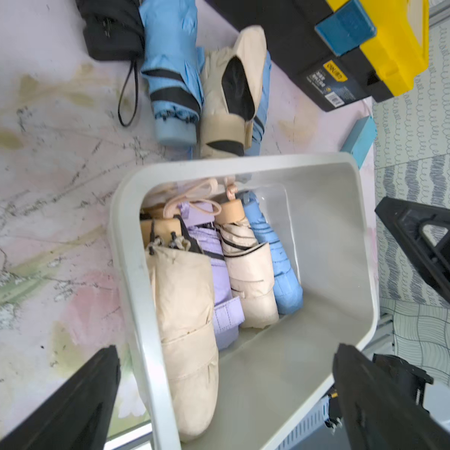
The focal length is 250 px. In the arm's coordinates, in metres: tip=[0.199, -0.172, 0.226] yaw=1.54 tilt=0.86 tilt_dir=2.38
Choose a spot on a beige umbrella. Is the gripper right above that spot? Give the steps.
Beige umbrella: at (184, 311)
Going straight down, the gripper lands at: (157, 324)
Gap right in the picture ~ 0.032 m
Gap up in the picture ~ -0.001 m
Picture right, in the arm's axes = (cos(yaw), sin(yaw)) = (cos(1.54), sin(1.54)) = (0.031, 1.000)
Picture up, in the arm's axes = (-sin(yaw), cos(yaw)) = (-1.000, 0.031)
Move = gap right * picture right + gap up * picture up = 0.032 * (0.031, 1.000) + (-0.001) * (-1.000, 0.031) = (0.002, 0.032) m
Goal = tip + move = (0.199, -0.172) + (0.002, 0.032) = (0.201, -0.140) m
Distance to move = sqrt(0.002**2 + 0.032**2) = 0.032 m
Lined up (within 0.02 m)? 0.032 >= 0.02, so no
